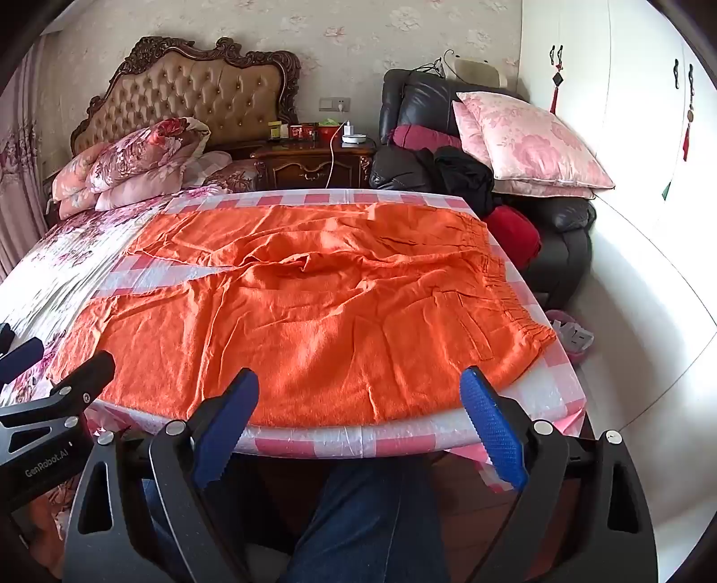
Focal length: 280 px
The point at <527, 163> is at a depth of 70 centimetres.
Relative to the camera, the point at <565, 140> sits at a depth of 66 centimetres.
The camera is separated from the point at <471, 403> by 10 centimetres.
